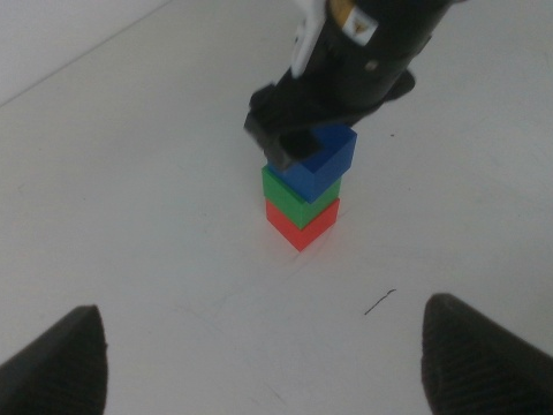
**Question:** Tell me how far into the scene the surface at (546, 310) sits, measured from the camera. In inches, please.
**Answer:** About 18.7 inches from the camera.

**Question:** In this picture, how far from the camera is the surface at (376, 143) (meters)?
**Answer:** Roughly 0.572 meters from the viewpoint.

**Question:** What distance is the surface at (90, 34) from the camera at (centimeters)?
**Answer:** The surface at (90, 34) sits about 63.1 centimeters away.

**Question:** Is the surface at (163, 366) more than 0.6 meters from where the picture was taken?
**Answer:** nope

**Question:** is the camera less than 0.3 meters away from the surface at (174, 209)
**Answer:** nope

